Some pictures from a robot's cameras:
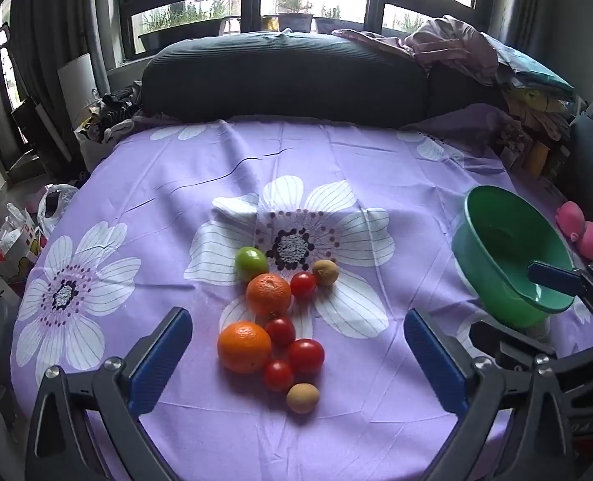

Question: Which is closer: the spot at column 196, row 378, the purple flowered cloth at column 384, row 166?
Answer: the spot at column 196, row 378

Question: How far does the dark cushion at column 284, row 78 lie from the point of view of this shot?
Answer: around 504mm

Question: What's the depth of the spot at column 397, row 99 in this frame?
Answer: around 526mm

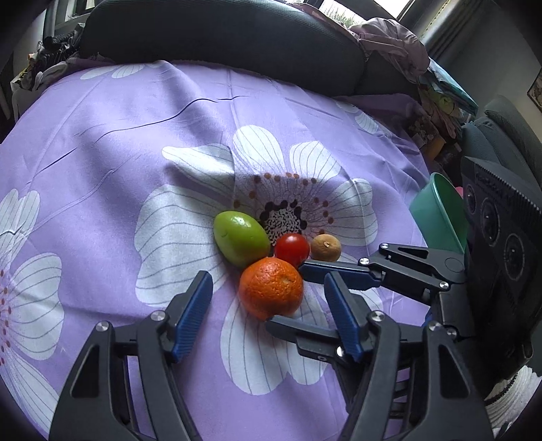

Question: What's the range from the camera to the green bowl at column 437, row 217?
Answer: around 196mm

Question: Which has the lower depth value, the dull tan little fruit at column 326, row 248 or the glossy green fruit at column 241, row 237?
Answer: the glossy green fruit

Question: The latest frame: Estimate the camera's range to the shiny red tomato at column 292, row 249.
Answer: around 154mm

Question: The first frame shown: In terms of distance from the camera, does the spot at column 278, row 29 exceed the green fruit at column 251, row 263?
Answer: yes

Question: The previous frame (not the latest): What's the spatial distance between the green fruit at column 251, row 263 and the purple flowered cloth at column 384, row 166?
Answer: around 303mm

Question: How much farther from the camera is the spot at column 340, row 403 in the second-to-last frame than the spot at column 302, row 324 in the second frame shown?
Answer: 79mm

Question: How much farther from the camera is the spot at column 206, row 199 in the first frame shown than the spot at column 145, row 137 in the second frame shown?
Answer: 149mm

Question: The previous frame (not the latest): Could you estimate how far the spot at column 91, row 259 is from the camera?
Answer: around 261mm

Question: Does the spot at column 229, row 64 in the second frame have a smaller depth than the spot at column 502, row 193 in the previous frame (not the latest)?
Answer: no

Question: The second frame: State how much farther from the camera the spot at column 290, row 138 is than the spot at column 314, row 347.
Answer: around 148mm

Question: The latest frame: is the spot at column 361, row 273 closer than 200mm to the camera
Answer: yes

